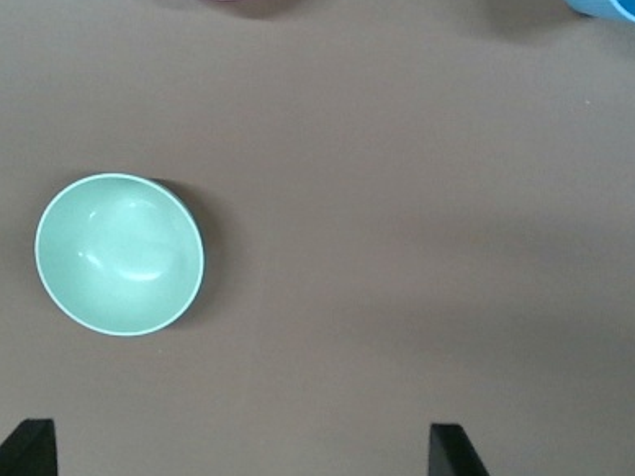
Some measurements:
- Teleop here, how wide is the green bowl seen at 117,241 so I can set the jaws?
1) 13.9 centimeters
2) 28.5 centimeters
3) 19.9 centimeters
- 1
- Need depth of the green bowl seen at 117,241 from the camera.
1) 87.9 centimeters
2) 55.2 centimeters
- 2
